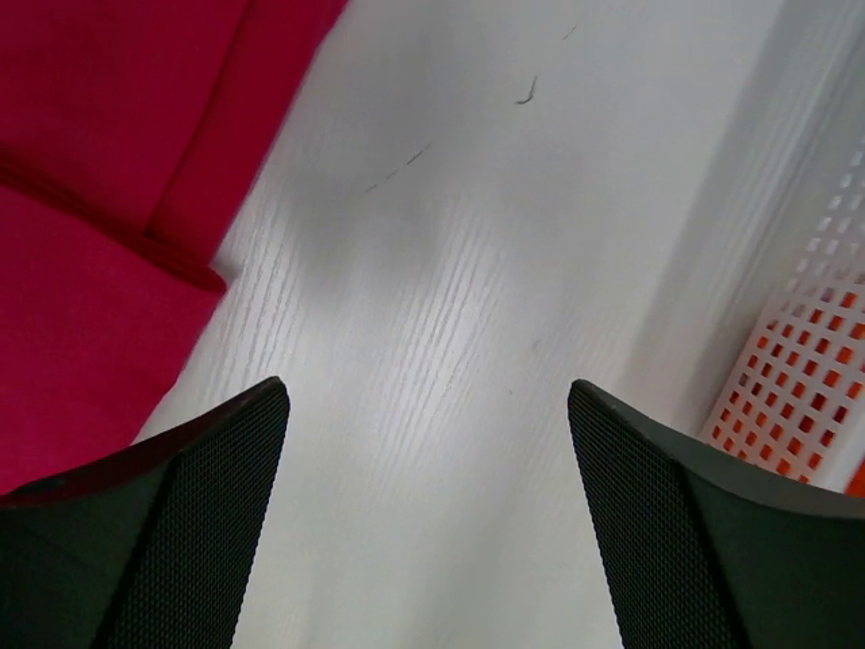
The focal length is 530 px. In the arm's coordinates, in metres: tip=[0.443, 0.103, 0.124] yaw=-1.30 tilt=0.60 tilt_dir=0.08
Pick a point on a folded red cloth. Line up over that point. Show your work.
Folded red cloth: pixel (108, 203)
Where the gripper would land: (398, 298)
Error right in the image ≈ -0.115 m
Error up in the image ≈ 0.045 m
Image right, in the arm's axes = (cos(yaw), sin(yaw)) = (cos(-1.30), sin(-1.30)) = (0.267, -0.964)
Image up, in the arm's axes = (-sin(yaw), cos(yaw)) = (0.964, 0.267)
Move = error right × image right + error up × image up = -0.115 × (0.267, -0.964) + 0.045 × (0.964, 0.267) = (0.013, 0.123) m
New position = tip + move = (0.443, 0.103) + (0.013, 0.123) = (0.456, 0.226) m
Length of the move = √(0.013² + 0.123²) = 0.124 m
Lined up before the move (within 0.02 m)? 0.124 ≥ 0.02, so no
